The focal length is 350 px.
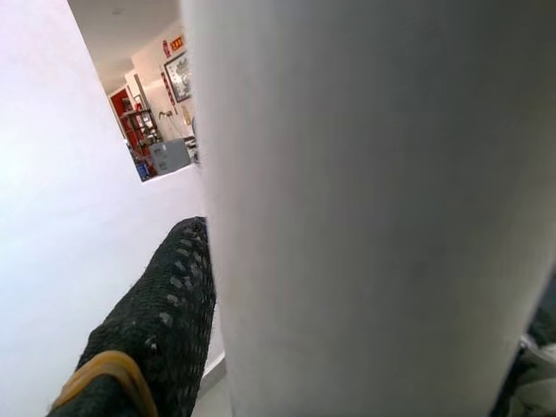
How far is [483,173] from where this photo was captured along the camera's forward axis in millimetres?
46

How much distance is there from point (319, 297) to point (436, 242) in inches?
0.74

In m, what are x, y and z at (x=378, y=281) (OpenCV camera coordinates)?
(0.015, 0.012, 0.051)

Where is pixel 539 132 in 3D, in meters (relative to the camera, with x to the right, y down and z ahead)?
(0.033, -0.009, 0.044)

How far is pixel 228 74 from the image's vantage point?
0.161ft

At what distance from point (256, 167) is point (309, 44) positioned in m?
0.02

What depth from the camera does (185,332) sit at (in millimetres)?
62

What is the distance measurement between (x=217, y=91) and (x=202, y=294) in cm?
3.9

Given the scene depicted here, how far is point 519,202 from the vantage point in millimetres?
47

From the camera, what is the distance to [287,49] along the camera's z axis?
0.145 ft

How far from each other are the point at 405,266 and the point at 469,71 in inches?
1.05

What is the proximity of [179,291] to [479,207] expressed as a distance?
0.169 feet

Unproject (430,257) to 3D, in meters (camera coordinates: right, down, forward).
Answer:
(0.022, 0.008, 0.049)

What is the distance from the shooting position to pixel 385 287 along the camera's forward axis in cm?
5.2

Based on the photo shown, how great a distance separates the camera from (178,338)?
0.06 metres

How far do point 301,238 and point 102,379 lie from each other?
0.123 ft

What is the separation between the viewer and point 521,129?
0.145ft

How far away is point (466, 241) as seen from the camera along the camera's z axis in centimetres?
4.8
